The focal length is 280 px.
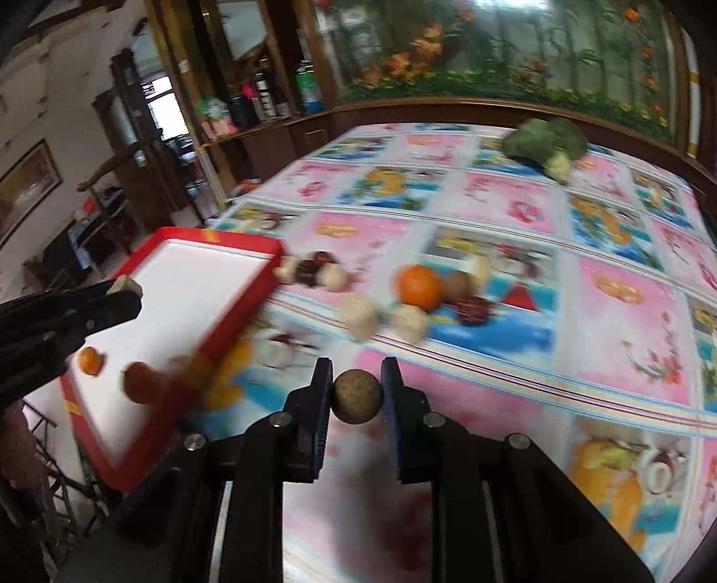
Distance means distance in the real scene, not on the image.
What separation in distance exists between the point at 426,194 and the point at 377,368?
0.231 m

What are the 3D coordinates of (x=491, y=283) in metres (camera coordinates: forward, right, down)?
(0.202, 0.103, -0.006)

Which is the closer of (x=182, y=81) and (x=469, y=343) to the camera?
(x=469, y=343)

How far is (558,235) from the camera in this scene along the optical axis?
22.2cm

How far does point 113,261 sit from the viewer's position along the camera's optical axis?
261.4 centimetres

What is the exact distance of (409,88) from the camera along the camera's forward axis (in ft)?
3.422

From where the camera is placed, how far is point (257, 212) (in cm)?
37.2

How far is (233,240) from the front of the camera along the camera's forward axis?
28.3 centimetres

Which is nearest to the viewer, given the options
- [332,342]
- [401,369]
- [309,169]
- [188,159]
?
[401,369]

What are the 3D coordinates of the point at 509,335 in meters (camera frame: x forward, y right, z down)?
(0.167, 0.100, 0.029)

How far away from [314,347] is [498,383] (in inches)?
4.90

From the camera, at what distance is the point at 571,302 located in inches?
6.68

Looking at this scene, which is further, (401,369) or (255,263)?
(255,263)

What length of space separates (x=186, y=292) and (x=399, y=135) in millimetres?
474

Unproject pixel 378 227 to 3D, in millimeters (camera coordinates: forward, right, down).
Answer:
(286, 21, -66)

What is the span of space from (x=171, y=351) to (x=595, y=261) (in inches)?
15.50

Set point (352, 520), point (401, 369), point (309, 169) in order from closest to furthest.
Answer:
1. point (352, 520)
2. point (401, 369)
3. point (309, 169)

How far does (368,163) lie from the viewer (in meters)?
0.431

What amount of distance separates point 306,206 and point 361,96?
3.918 feet

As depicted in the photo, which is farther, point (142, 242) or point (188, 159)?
point (188, 159)

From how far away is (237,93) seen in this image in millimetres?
1571

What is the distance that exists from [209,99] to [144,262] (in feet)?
5.849

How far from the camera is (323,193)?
37.8 cm
